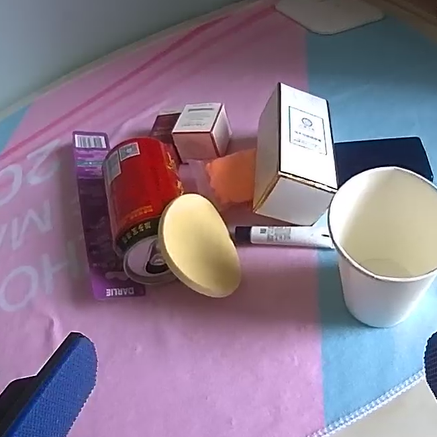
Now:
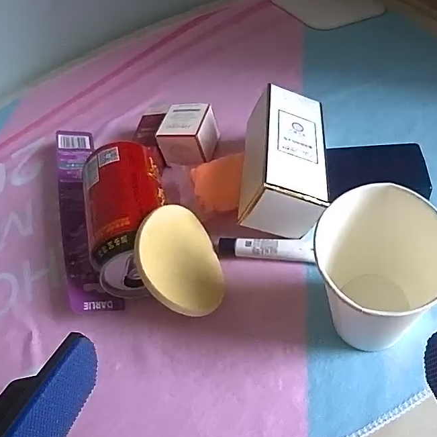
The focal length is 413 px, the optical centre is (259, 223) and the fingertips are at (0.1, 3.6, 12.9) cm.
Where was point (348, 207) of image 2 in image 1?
[358, 188]
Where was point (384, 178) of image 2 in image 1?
[390, 163]
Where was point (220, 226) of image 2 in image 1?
[235, 216]
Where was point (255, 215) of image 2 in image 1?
[269, 203]
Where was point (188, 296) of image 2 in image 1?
[210, 278]
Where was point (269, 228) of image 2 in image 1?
[282, 216]
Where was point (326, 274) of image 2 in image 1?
[341, 247]
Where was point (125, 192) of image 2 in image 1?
[147, 183]
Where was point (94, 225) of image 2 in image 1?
[118, 215]
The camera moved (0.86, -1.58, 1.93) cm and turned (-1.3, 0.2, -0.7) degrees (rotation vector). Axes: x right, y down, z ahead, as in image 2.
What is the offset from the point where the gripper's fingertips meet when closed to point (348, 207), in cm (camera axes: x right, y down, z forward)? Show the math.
In image 1: (358, 188)
Lens distortion: small
Without the rotation = (358, 188) rotated by (1.3, -0.2, 0.7) degrees = (357, 180)
Shift in y = 180 - 207 = -27 px
Pixels from centre = 180 - 223 = -43 px
Depth = (focal length · move down - pixels from centre · move ahead) / shift = (413 · (-1.58) - (-43) · 1.93) / (-27) = (-652.54 - (-82.99)) / (-27) = -569.55 / (-27) = 21.1 cm
Right of the camera = (x - centre x) · depth / focal length = (348 - 259) · 21.1 / 413 = 4.5 cm
Down from the camera = (y - centre y) · depth / focal length = (207 - 223) · 21.1 / 413 = -0.8 cm
Offset = (right, down, depth) - fingertips = (4.5, -0.8, 21.1) - (0.1, 3.6, 12.9) = (4.4, -4.4, 8.2) cm
Between the fingers? no
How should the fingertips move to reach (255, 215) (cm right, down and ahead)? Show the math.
In image 1: (269, 203)
Lens distortion: small
Without the rotation = (269, 203) rotated by (1.3, -0.2, 0.7) degrees = (268, 194)
Shift in y = 194 - 215 = -21 px
Pixels from centre = 194 - 223 = -29 px
Depth = (focal length · move down - pixels from centre · move ahead) / shift = (413 · (-1.58) - (-29) · 1.93) / (-21) = (-652.54 - (-55.97)) / (-21) = -596.57 / (-21) = 28.4 cm
Right of the camera = (x - centre x) · depth / focal length = (255 - 259) · 28.4 / 413 = -0.3 cm
Down from the camera = (y - centre y) · depth / focal length = (215 - 223) · 28.4 / 413 = -0.6 cm
Offset = (right, down, depth) - fingertips = (-0.3, -0.6, 28.4) - (0.1, 3.6, 12.9) = (-0.4, -4.2, 15.5) cm
Between the fingers? no
